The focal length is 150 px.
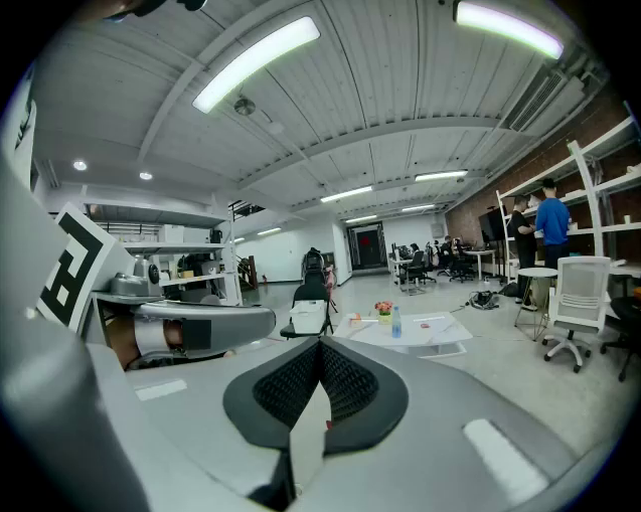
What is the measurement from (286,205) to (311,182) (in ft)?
4.379

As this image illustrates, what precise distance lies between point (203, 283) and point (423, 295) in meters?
4.355

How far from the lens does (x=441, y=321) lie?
3.159 feet

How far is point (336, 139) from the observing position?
78.53 inches

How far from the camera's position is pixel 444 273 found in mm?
4524

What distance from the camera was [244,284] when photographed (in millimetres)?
5222

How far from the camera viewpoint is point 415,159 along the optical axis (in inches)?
102.41

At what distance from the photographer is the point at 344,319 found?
1.387m

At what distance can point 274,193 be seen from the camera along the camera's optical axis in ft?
11.977

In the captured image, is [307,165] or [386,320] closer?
[386,320]

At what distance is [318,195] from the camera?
4157 millimetres

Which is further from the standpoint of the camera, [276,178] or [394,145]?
[276,178]

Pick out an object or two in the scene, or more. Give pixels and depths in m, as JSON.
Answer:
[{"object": "bottle", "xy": [395, 322], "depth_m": 0.914}]

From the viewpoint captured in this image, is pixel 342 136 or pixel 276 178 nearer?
pixel 342 136

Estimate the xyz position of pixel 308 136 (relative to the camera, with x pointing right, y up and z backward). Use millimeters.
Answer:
(-182, 1827, -1985)

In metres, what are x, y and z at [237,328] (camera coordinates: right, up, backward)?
(-0.065, -0.056, -0.103)

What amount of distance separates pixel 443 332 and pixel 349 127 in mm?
2671

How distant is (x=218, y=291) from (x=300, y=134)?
112.16 inches
